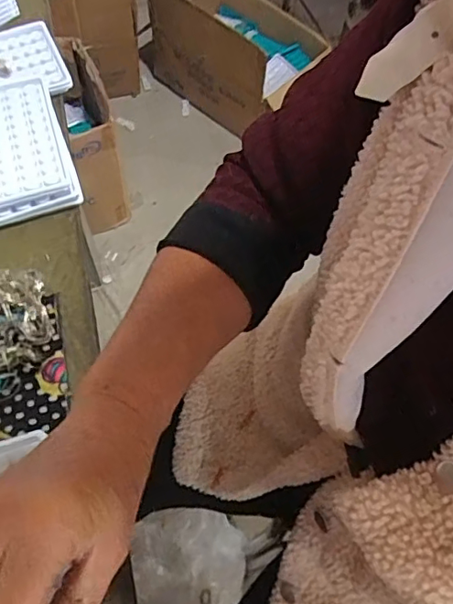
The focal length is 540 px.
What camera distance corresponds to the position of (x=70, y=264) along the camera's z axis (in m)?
0.42

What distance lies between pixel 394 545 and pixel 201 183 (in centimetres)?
119.6

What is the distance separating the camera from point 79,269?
0.42 meters

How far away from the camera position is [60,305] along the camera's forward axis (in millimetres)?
401

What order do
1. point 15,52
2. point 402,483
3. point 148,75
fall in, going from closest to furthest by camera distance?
1. point 402,483
2. point 15,52
3. point 148,75

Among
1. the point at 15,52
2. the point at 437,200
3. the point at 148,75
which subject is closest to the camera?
the point at 437,200

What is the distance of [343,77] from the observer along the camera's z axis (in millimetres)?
296

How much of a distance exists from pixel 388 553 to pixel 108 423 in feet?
0.49

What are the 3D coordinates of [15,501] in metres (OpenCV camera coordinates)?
(-0.086, 0.081, 0.221)

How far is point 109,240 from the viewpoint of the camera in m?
1.26

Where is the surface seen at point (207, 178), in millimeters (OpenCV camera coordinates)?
(-50, -323, 1397)

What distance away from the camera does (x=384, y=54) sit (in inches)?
8.95

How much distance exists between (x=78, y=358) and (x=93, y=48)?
115.3 centimetres

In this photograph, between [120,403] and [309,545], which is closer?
[120,403]

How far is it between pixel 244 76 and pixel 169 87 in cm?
21.5

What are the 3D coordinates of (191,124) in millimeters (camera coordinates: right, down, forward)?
(-93, -477, 1426)

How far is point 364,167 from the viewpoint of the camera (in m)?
0.26

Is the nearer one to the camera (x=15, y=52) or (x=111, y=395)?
(x=111, y=395)

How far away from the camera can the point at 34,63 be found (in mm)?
509

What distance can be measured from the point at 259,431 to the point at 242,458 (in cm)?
2.8

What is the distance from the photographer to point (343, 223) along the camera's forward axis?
0.29 metres

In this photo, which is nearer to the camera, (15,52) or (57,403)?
(57,403)

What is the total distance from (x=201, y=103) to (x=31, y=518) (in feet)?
4.46
